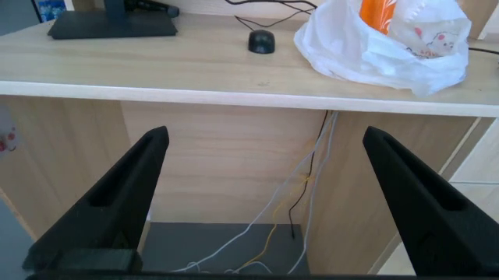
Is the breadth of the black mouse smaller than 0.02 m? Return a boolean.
false
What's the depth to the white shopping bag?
around 0.302 m
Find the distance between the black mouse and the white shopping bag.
around 0.235 m
